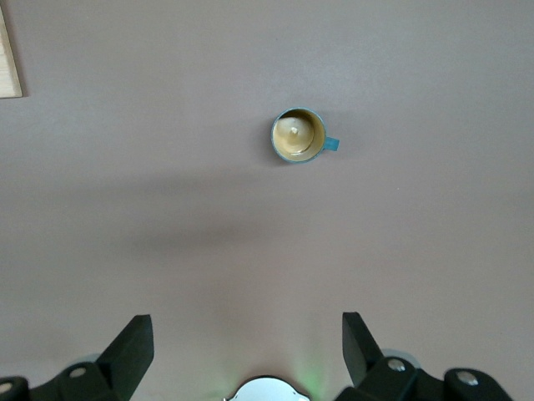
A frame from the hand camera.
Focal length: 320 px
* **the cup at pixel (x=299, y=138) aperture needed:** 0.09 m.
